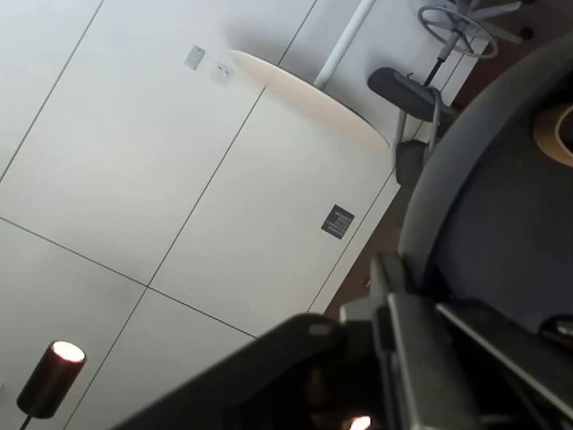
what depth is the lamp near (x=51, y=382) at
Answer in feet.
Roughly 6ft
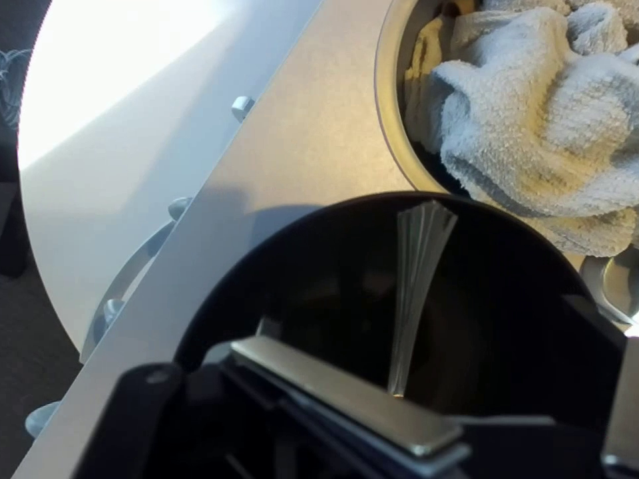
what depth is the surface at (x=91, y=339) at
Answer in feet.
Roughly 1ft
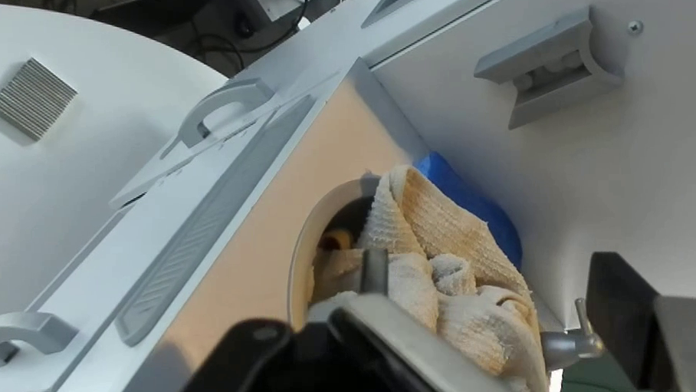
what depth is the sink near (x=297, y=283) at
Answer in feet.
Roughly 1ft
